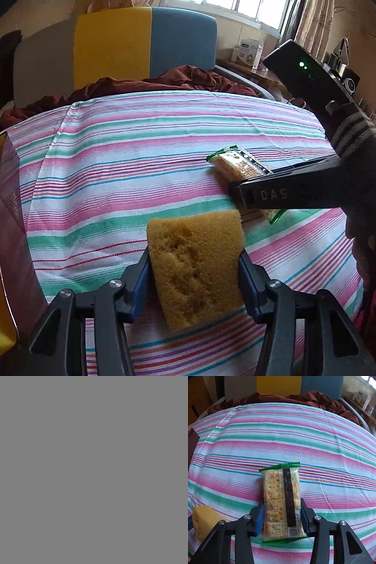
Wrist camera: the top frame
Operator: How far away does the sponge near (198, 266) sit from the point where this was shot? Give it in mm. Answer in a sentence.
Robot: From the lens, the sponge near (198, 266) is about 94mm away.
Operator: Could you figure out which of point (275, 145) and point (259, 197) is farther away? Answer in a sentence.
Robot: Of point (275, 145) and point (259, 197), the camera is farther from point (275, 145).
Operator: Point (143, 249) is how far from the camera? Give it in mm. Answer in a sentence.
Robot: Point (143, 249) appears at a camera distance of 128mm.
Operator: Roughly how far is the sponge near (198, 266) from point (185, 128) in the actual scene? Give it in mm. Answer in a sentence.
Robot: In the real scene, the sponge near (198, 266) and point (185, 128) are separated by 220mm, point to point.
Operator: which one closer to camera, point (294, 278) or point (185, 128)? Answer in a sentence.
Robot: Of the two, point (294, 278) and point (185, 128), the one nearest the camera is point (294, 278).
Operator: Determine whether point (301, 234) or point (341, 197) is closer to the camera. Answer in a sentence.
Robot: Between point (301, 234) and point (341, 197), the one closer to the camera is point (341, 197).
